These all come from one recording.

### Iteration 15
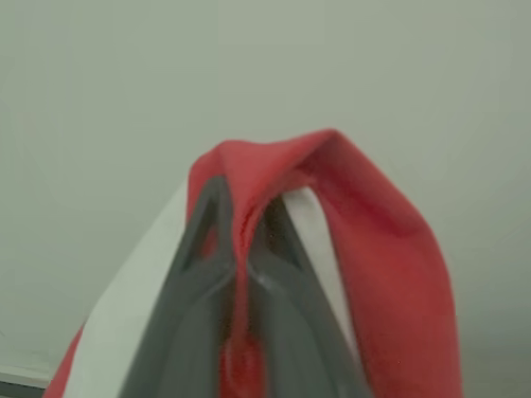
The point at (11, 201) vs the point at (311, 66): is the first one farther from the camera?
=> Yes

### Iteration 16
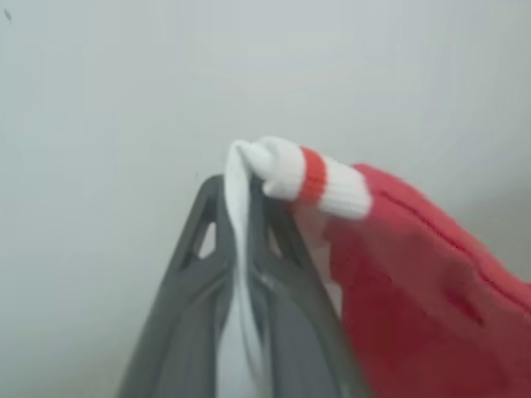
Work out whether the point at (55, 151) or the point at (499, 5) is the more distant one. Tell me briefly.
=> My answer is the point at (499, 5).

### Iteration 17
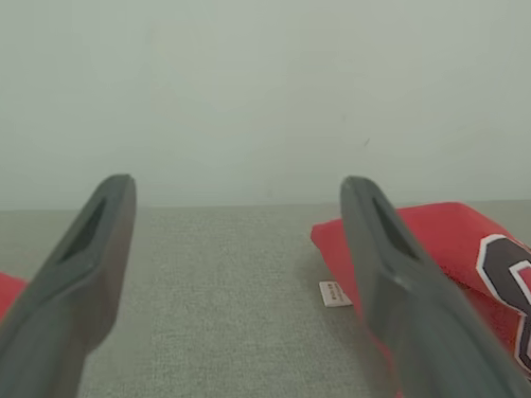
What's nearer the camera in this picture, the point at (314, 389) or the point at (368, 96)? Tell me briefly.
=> Looks like the point at (314, 389).
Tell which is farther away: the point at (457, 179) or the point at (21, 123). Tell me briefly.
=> The point at (457, 179) is farther.
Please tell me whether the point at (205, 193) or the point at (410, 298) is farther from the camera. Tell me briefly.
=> The point at (205, 193) is more distant.
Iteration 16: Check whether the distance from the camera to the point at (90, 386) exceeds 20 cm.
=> Yes
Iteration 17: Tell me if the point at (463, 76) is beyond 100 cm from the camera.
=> No
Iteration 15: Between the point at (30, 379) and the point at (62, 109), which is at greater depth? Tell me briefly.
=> The point at (30, 379), it's more distant.
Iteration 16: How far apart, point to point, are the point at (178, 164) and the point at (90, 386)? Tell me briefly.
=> About 23.7 cm, straight-line.
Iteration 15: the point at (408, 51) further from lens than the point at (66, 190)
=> No
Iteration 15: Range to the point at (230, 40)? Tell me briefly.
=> Looks like 48.7 cm.
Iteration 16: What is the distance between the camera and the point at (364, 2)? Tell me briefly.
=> Somewhere near 55.4 cm.
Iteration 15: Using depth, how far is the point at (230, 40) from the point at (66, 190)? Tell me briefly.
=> Straight line: 27.4 cm.
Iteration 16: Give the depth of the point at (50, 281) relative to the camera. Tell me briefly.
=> It's about 49.7 cm away.
